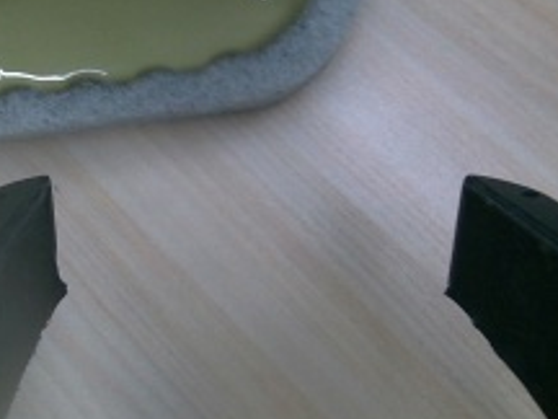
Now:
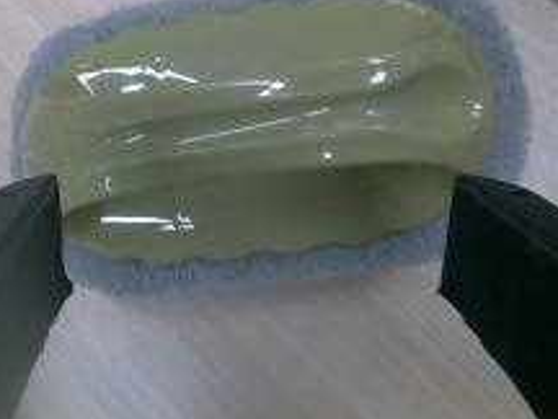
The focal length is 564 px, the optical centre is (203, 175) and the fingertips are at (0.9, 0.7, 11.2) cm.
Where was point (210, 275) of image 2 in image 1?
[32, 111]
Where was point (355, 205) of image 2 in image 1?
[182, 19]
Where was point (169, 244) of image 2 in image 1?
out of view
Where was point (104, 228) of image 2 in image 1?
out of view
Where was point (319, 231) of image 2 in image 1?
[146, 51]
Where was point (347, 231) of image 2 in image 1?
[176, 52]
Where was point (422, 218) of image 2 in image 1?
[256, 37]
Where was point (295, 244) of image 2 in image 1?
[121, 68]
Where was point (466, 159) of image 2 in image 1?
out of view
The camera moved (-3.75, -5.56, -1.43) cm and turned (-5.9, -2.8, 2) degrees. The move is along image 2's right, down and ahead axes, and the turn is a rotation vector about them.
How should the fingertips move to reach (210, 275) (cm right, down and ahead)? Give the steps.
Match in image 1: (32, 111)
Lens distortion: small
With the camera's turn undone = (32, 111) rotated by (5.9, 2.8, -2) degrees = (56, 58)
Disparity in y = 58 − 275 = -217 px
Pixels from centre = 58 − 175 = -117 px
Depth = (focal length × move down − pixels from centre × move ahead) / disparity = (564 × (-5.56) − (-117) × (-1.43)) / (-217) = (-3135.84 − 167.31) / (-217) = -3303.15 / (-217) = 15.2 cm
Right of the camera = (x − centre x) × depth / focal length = (210 − 203) × 15.2 / 564 = 0.2 cm
Down from the camera = (y − centre y) × depth / focal length = (275 − 175) × 15.2 / 564 = 2.7 cm
Offset = (right, down, depth) − fingertips = (0.2, 2.7, 15.2) − (0.9, 0.7, 11.2) = (-0.7, 2.0, 4.0) cm
Would the fingertips close on that exact spot? no
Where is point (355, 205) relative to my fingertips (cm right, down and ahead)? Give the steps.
Match in image 1: (182, 19)
Lens distortion: small
With the camera's turn undone = (182, 19) rotated by (5.9, 2.8, -2) degrees = (203, -45)
Disparity in y = -45 − 205 = -250 px
Pixels from centre = -45 − 175 = -220 px
Depth = (focal length × move down − pixels from centre × move ahead) / disparity = (564 × (-5.56) − (-220) × (-1.43)) / (-250) = (-3135.84 − 314.6) / (-250) = -3450.44 / (-250) = 13.8 cm
Right of the camera = (x − centre x) × depth / focal length = (355 − 203) × 13.8 / 564 = 3.7 cm
Down from the camera = (y − centre y) × depth / focal length = (205 − 175) × 13.8 / 564 = 0.7 cm
Offset = (right, down, depth) − fingertips = (3.7, 0.7, 13.8) − (0.9, 0.7, 11.2) = (2.8, 0.0, 2.6) cm
Would the fingertips close on that exact spot? no
